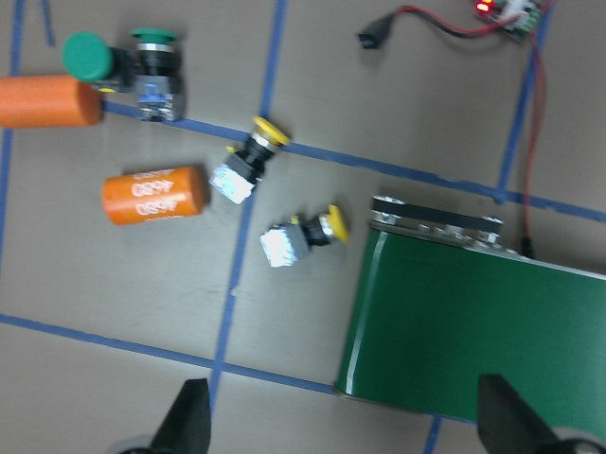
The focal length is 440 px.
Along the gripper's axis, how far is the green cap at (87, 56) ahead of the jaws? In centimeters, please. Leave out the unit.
20.2
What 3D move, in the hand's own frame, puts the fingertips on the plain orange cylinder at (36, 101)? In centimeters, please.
left by 24.8, up by 14.2, forward by 23.5
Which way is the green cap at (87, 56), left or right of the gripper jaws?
left
